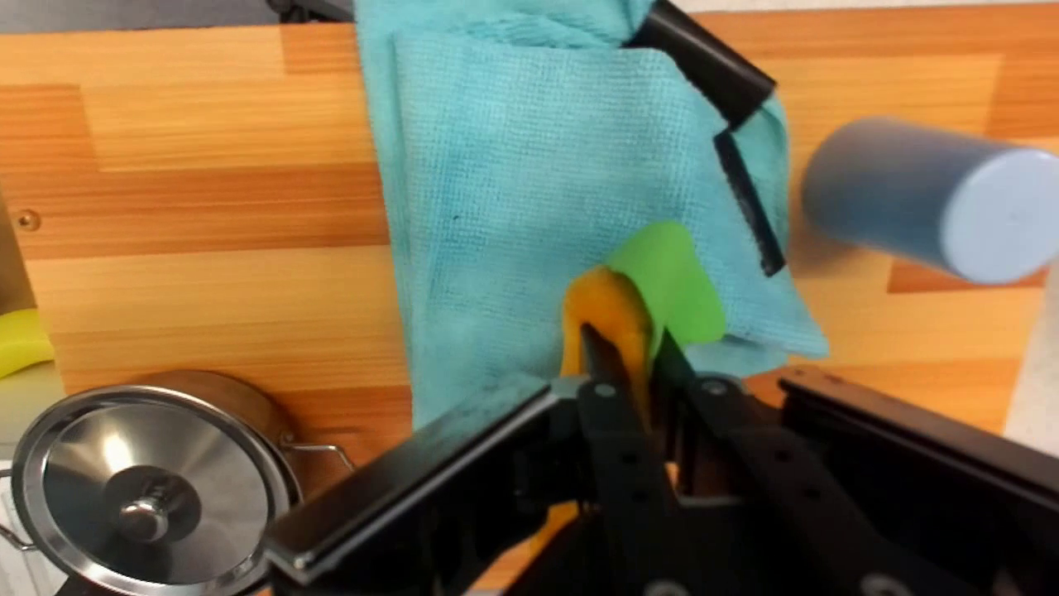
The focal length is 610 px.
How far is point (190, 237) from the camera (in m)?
0.222
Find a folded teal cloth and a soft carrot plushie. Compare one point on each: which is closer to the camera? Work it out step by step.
Folded teal cloth: pixel (529, 165), depth ≈ 21.2 cm
Soft carrot plushie: pixel (609, 294), depth ≈ 16.2 cm
Depths: 16.2 < 21.2
Closer: soft carrot plushie
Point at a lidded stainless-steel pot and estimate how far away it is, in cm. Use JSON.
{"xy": [165, 463], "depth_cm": 21.8}
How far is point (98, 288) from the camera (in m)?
0.227
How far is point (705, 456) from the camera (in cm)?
11.6
